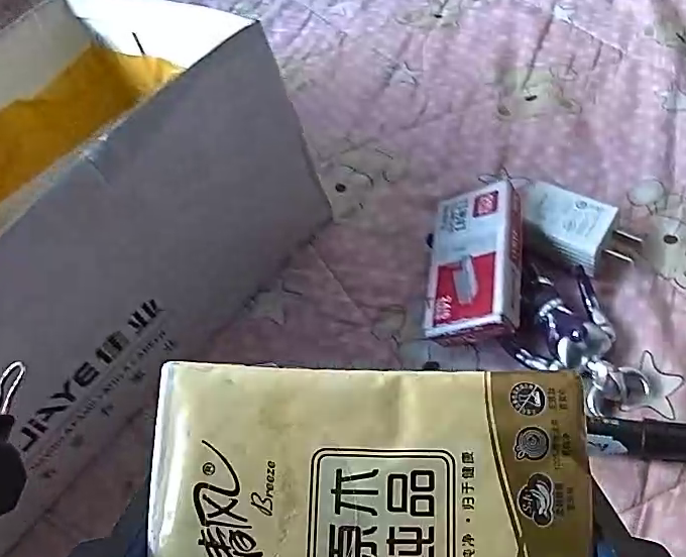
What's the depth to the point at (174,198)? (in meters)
0.244 m

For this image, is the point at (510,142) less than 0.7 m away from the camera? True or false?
true

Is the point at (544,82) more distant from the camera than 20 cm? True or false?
true

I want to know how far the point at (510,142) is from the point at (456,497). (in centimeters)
26.9 cm

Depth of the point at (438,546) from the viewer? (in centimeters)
8.7 cm

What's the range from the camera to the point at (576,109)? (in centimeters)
33.0 cm

